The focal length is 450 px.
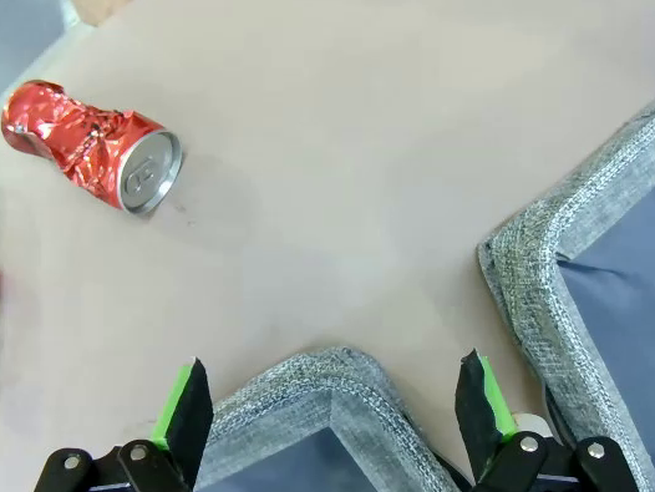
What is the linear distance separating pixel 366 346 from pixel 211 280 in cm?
9.5

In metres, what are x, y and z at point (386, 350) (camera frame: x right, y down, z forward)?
(0.032, 0.055, 0.234)

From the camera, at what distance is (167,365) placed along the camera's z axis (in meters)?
0.247

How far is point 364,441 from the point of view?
220 mm

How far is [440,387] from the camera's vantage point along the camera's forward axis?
0.748 feet

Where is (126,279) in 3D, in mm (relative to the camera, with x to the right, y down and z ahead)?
(-123, 20, 257)

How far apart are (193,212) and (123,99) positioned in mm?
101

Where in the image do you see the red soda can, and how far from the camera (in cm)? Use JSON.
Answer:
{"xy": [92, 148], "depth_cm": 22.3}

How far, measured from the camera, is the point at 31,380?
25.7cm

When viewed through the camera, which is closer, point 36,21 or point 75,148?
point 75,148

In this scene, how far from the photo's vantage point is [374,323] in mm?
237

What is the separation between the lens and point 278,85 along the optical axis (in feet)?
0.855

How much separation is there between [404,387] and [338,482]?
0.207 ft

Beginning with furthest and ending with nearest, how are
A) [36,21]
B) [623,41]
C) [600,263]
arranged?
1. [36,21]
2. [623,41]
3. [600,263]

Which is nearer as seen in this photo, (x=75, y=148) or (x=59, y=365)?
(x=75, y=148)

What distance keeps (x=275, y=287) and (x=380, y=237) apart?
63 millimetres

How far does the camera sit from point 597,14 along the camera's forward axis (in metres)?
0.243

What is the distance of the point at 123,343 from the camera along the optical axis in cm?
25.2
